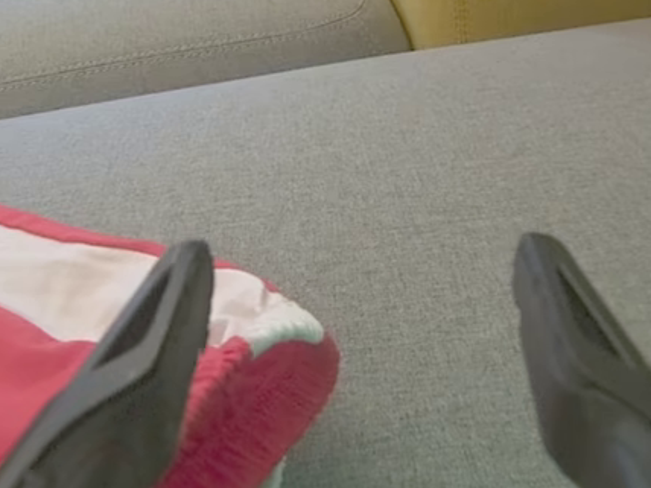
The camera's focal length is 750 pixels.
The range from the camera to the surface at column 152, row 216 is 0.311m.
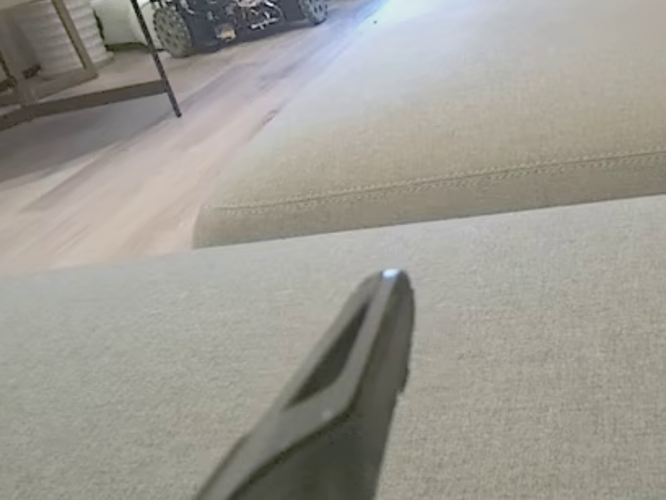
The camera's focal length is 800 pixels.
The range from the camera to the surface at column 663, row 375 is 0.293m.
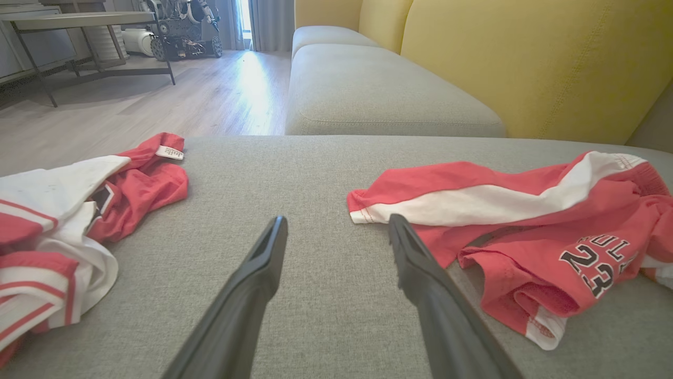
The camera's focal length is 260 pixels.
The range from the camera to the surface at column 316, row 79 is 0.768m.
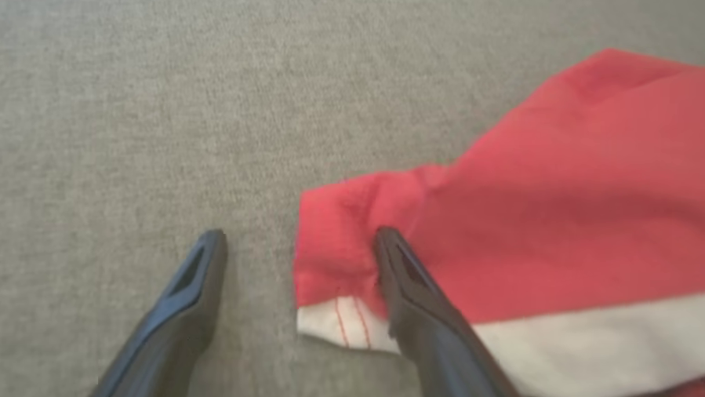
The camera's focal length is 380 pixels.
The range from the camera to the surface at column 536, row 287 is 0.097m.
